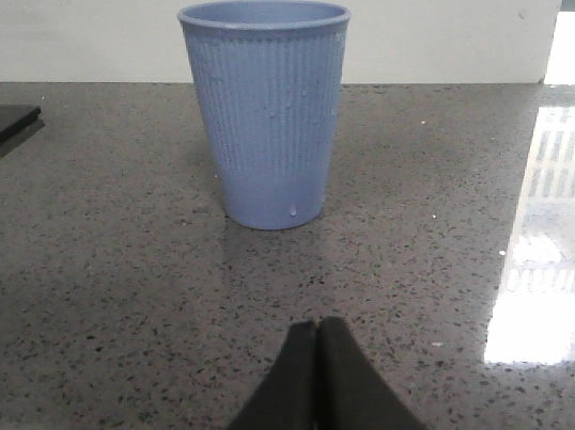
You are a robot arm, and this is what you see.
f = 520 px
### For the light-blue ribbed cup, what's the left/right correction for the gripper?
For the light-blue ribbed cup: 0.024 meters left.

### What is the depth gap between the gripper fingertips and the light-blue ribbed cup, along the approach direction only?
Looks like 0.143 meters.

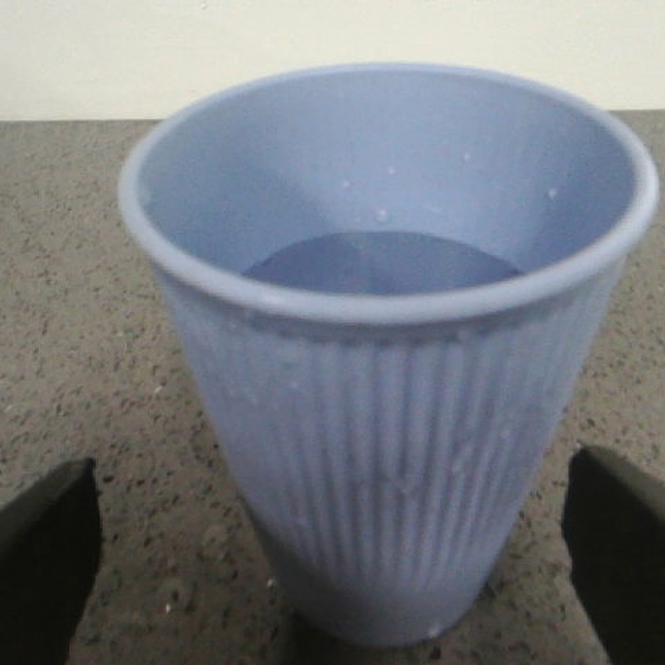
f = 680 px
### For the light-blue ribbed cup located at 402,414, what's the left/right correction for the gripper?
For the light-blue ribbed cup located at 402,414: 0.008 meters right.

